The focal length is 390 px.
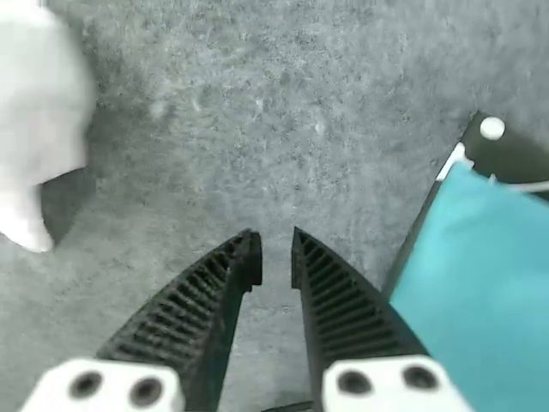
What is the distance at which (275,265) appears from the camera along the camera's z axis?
0.760ft

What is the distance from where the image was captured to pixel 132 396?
2.86 inches

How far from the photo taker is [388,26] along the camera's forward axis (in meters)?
0.214

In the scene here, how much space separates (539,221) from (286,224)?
128 mm

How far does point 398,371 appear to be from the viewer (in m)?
0.076

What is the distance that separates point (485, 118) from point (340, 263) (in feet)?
0.474

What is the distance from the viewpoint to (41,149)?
18.2cm

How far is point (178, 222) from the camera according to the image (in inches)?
9.18

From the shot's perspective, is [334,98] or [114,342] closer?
[114,342]

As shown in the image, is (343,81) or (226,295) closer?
(226,295)

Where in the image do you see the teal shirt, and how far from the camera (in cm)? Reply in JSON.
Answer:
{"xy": [479, 283], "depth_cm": 19.5}

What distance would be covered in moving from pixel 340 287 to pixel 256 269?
0.033 metres

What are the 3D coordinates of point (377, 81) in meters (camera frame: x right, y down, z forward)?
(0.060, -0.066, 0.217)

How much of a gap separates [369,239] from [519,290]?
3.03 inches

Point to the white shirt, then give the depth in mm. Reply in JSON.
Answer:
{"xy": [34, 130], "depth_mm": 175}

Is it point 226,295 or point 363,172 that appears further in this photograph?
point 363,172

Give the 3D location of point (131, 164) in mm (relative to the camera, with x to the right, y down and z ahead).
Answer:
(-82, -21, 232)

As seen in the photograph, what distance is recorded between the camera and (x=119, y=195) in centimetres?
23.4

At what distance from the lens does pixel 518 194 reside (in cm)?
19.0
